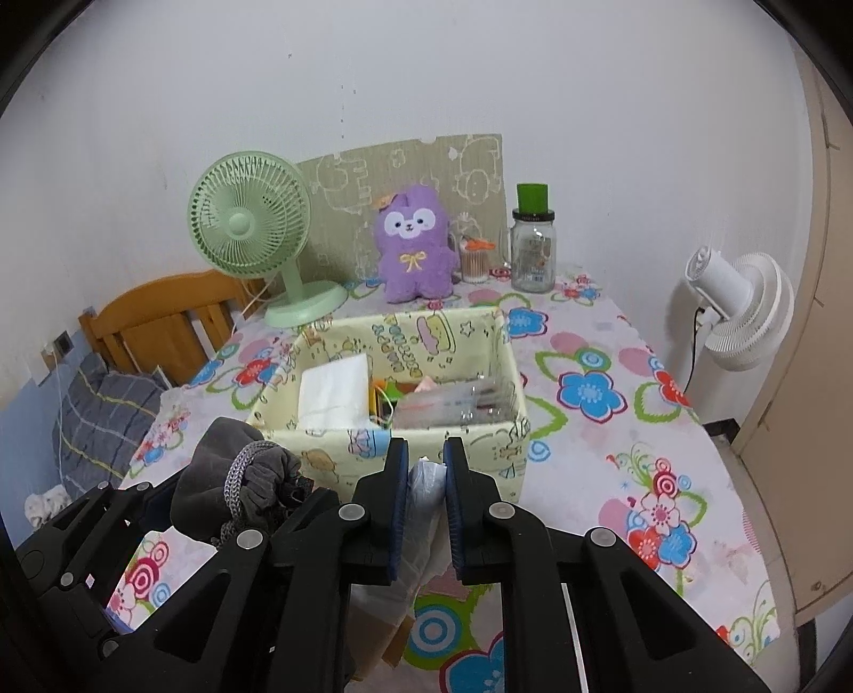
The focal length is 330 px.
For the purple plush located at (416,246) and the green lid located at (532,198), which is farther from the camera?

purple plush

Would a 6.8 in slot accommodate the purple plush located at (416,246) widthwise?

yes

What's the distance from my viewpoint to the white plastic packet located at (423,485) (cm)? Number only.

11.3

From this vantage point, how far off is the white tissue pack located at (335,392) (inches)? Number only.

9.9

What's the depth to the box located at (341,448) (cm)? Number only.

19.4

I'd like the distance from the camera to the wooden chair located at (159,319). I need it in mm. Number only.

736

